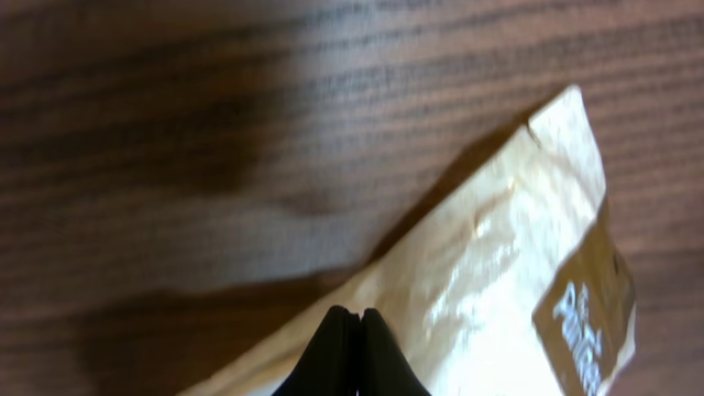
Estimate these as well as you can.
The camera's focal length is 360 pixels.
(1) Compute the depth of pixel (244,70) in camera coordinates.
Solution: 9.7 centimetres
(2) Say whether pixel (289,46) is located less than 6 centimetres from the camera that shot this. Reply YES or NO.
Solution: NO
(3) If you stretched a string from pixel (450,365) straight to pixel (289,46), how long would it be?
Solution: 10.1 centimetres
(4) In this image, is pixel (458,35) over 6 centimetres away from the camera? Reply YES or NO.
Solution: YES
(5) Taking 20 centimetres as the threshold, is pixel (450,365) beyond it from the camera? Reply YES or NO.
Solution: NO
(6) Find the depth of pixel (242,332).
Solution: 12.5 centimetres
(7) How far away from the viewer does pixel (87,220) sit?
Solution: 10.1 centimetres
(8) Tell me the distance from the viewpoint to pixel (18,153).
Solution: 9.2 centimetres
